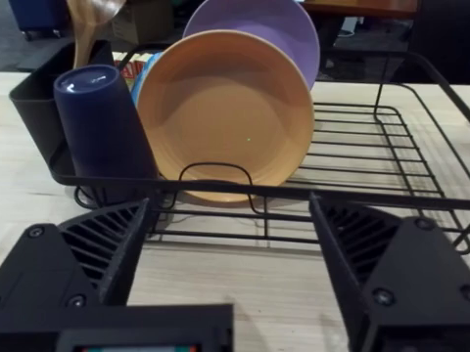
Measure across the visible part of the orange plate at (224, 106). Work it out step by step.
Actual size ≈ 13.4 cm
Edge pixels: (222, 162), (230, 30)
Size in pixels = √((230 − 222)² + (162 − 30)²) = 132 px
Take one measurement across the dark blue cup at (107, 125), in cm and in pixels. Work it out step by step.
Actual size ≈ 6.0 cm
Edge pixels: (66, 137), (138, 116)
Size in pixels = √((138 − 66)² + (137 − 116)²) = 75 px
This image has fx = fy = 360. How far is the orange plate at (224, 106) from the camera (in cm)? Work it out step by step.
Distance = focal length × actual size ÷ size in pixels = 360 × 13.4 ÷ 132 = 36.5 cm
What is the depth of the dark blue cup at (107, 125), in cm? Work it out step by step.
Distance = focal length × actual size ÷ size in pixels = 360 × 6.0 ÷ 75 = 28.8 cm
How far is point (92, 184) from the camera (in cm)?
29.2
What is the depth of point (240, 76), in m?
0.350
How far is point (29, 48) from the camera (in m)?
3.073
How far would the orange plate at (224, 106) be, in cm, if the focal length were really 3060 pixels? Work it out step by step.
Distance = focal length × actual size ÷ size in pixels = 3060 × 13.4 ÷ 132 = 310.6 cm
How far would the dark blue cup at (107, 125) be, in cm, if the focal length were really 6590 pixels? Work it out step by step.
Distance = focal length × actual size ÷ size in pixels = 6590 × 6.0 ÷ 75 = 527.2 cm
